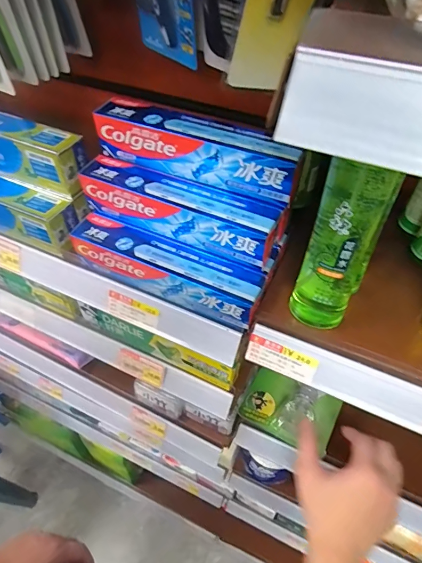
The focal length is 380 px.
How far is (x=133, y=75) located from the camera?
60.0cm

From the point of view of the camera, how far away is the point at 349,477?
0.39 m

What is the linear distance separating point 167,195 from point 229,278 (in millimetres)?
97

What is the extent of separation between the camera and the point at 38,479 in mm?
1558

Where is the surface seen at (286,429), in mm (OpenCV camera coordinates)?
(104, 205, 525)

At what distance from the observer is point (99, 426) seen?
3.610ft

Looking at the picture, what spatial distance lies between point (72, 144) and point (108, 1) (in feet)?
0.77

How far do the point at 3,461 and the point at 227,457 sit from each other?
1.31 metres

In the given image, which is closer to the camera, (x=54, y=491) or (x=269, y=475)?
(x=269, y=475)

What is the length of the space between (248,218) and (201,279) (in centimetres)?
7.1

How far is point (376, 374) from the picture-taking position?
324mm

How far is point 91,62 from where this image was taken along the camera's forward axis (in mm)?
561

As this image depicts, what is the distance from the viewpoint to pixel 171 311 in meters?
0.40

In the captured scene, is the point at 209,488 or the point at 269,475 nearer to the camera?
the point at 269,475

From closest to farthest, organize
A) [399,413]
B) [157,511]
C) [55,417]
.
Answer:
[399,413]
[55,417]
[157,511]

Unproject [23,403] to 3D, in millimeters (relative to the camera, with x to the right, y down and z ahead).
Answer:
(-659, 427, 1335)

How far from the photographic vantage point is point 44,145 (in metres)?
0.38

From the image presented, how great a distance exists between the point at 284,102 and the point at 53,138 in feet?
1.00

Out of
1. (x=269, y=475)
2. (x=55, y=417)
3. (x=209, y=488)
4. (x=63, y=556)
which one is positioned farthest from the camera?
(x=55, y=417)

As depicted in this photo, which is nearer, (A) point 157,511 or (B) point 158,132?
(B) point 158,132

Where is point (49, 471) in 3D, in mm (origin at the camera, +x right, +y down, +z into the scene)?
(-674, 792, 1586)

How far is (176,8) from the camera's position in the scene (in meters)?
0.39

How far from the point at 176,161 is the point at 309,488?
364mm
